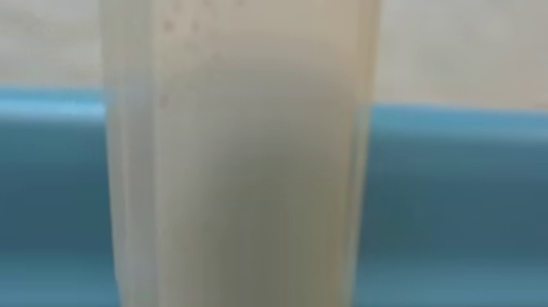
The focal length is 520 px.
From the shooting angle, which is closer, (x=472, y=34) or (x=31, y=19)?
(x=31, y=19)

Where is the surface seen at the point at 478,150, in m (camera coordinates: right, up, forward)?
(0.050, 0.000, 0.134)

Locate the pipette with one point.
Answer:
[244,191]

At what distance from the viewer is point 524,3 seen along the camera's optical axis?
1.456 feet

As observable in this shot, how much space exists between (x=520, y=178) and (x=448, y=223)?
0.02m

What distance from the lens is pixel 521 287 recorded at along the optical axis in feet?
0.48

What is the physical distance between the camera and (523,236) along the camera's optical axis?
143 millimetres

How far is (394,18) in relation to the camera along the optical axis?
42.3cm

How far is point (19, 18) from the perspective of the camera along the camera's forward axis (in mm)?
364

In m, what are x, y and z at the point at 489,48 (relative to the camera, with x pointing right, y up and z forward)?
(0.173, 0.084, 0.448)

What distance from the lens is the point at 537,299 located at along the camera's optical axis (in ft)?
0.49

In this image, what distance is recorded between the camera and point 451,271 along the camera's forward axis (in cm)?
14.3

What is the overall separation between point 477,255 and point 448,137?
34mm

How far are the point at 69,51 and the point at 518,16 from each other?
0.35m

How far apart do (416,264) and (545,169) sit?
0.04 meters

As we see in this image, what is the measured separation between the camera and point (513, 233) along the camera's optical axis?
0.14 meters
